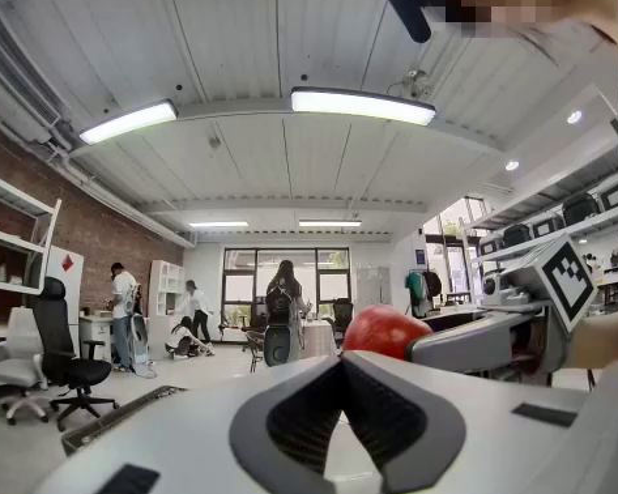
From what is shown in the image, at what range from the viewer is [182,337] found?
118.50 inches

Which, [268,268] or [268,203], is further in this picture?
[268,268]

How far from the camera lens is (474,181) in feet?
7.688

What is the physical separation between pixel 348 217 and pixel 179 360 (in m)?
4.116

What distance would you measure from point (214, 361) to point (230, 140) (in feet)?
10.620

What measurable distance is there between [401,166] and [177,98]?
2648 millimetres

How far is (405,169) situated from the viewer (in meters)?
2.422

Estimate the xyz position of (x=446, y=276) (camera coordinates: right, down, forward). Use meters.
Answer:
(4.166, 0.884, 5.108)

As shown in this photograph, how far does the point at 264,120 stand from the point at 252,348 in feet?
8.518

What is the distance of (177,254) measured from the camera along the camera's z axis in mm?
4387

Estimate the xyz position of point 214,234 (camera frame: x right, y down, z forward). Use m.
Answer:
(-2.373, -0.322, 4.775)

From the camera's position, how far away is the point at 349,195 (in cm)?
320.5

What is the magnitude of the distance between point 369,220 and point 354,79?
3.143 meters

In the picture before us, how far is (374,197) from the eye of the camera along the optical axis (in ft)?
10.694

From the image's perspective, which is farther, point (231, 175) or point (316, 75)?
point (231, 175)

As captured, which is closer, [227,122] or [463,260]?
[227,122]

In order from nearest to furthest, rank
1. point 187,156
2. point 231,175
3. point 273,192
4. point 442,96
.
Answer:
point 442,96 < point 187,156 < point 231,175 < point 273,192

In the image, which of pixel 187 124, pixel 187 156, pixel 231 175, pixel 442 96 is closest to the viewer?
pixel 442 96

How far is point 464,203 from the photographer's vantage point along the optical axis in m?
5.722

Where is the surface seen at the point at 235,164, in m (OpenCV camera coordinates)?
(-0.965, -1.080, 2.424)

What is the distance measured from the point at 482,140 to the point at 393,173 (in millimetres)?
1225

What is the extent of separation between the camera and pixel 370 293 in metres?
4.572

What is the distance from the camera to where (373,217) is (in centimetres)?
405.2
